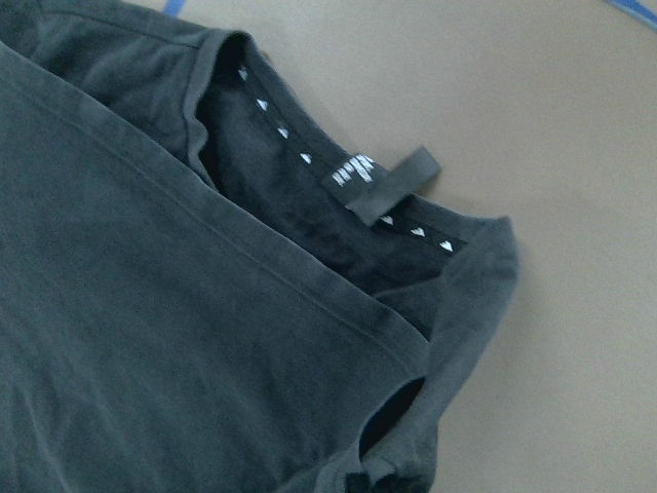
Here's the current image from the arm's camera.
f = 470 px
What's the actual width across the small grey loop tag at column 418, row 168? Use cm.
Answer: About 1.5 cm.
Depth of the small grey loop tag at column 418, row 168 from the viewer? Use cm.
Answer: About 26.0 cm.
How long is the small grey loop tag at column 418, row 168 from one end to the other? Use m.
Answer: About 0.054 m.
